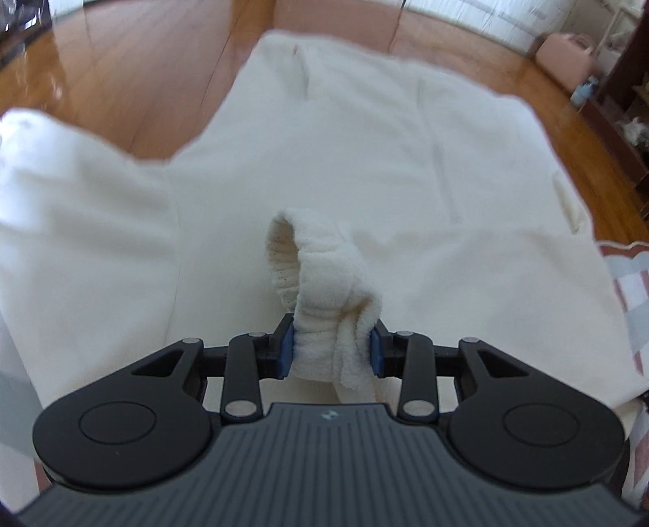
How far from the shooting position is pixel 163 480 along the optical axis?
0.038m

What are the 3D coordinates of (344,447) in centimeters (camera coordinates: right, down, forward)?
(0.3, 3.6, 5.1)

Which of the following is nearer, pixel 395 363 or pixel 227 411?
pixel 227 411

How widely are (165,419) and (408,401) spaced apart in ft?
0.187

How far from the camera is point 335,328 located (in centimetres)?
13.1

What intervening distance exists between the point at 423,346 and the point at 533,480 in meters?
0.063

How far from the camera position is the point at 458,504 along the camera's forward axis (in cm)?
3.5

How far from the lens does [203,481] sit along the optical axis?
0.130 feet

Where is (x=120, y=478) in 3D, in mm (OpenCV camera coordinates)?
(-39, 40, 34)

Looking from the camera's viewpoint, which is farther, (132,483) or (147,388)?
(147,388)

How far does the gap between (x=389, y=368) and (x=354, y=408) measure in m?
0.044

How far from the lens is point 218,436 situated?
0.054 m

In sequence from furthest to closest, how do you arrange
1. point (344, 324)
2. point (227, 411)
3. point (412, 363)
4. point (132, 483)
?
point (344, 324), point (412, 363), point (227, 411), point (132, 483)

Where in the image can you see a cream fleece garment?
[365,170]

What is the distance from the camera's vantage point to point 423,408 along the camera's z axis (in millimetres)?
63

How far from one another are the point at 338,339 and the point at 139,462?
9.9 centimetres

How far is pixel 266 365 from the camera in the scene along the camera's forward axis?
9.7 cm

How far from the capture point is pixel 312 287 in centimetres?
12.4
